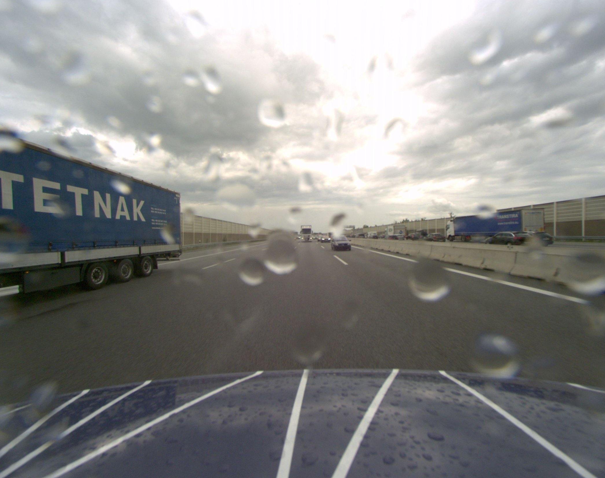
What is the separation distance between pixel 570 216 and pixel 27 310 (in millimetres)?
54599

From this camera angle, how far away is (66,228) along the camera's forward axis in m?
7.48

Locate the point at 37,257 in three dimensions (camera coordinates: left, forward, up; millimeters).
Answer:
(6561, 6661, -458)

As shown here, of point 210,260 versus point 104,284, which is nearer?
point 104,284

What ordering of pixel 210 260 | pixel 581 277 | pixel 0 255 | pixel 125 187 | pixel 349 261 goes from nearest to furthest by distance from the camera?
pixel 0 255, pixel 581 277, pixel 125 187, pixel 349 261, pixel 210 260

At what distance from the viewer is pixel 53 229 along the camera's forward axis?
7088mm

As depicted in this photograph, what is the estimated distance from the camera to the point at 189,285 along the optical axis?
373 inches

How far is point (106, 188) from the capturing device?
356 inches

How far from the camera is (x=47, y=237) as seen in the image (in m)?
6.90

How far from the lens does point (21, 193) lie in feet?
20.9

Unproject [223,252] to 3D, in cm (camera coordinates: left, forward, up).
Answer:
(843, 2842, -149)

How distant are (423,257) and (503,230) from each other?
24857mm

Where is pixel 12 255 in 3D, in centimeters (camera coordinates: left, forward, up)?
(658, 610, -37)

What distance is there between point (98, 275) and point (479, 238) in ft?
140

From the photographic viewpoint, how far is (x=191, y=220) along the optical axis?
146ft

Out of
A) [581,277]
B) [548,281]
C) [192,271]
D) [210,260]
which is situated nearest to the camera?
[581,277]

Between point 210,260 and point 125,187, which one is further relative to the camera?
point 210,260

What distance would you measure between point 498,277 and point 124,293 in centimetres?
1240

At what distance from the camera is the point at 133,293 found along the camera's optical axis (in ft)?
27.3

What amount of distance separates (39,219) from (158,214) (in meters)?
5.32

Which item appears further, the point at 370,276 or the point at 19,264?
the point at 370,276

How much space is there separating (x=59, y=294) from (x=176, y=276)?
13.0ft

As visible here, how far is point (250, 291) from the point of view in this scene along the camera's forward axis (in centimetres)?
811
